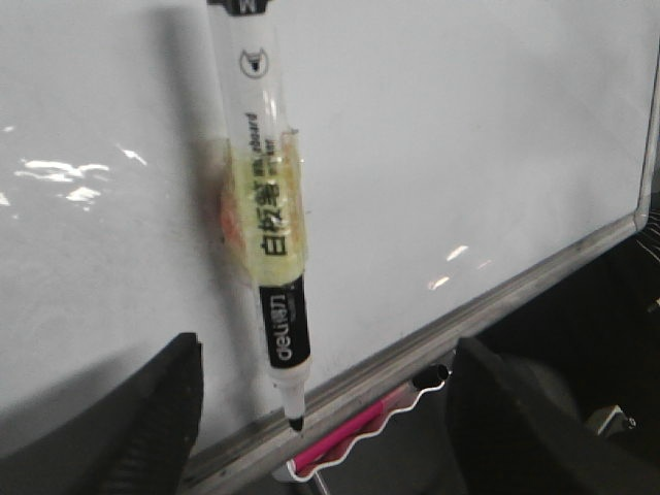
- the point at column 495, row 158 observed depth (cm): 26
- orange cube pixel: Not in frame.
